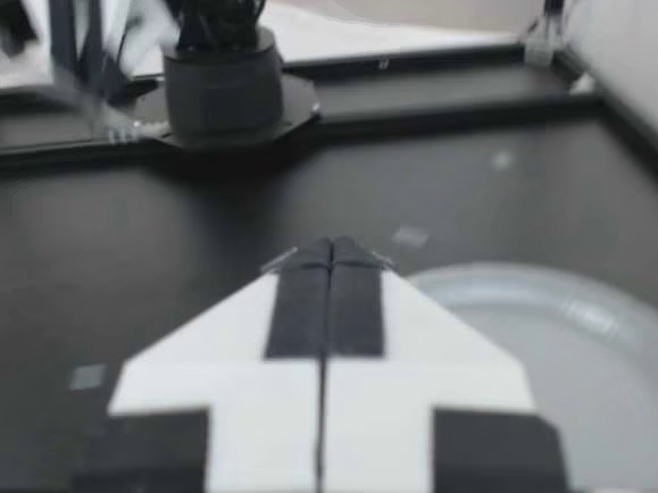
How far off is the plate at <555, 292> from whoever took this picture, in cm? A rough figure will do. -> Roughly 56 cm from the viewpoint.
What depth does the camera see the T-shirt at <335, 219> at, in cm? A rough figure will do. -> I can't see the T-shirt here.
